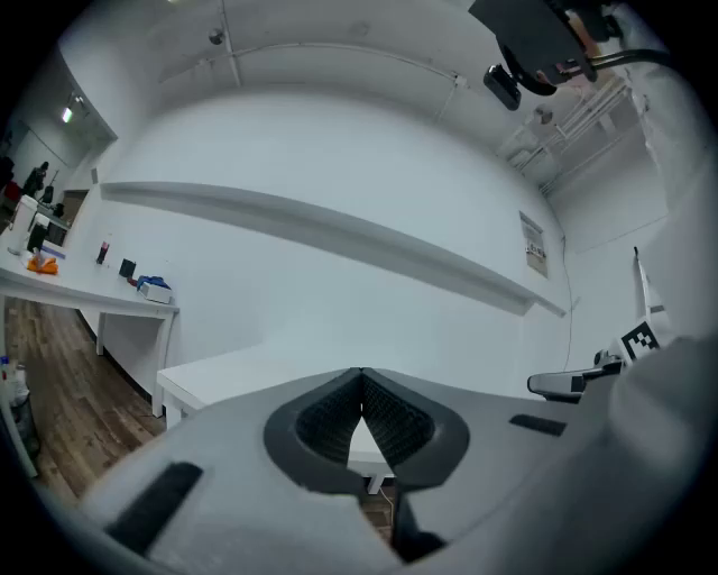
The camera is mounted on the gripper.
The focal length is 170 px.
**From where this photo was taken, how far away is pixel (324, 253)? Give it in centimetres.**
Depth: 90.4 cm.

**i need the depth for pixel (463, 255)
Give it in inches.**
I'd say 33.8 in.

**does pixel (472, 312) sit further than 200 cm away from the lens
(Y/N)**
N

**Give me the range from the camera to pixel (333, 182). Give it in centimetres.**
80.6 cm, roughly.

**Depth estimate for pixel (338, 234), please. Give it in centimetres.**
Its depth is about 93.8 cm.

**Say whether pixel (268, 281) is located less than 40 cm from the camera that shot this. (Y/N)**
N

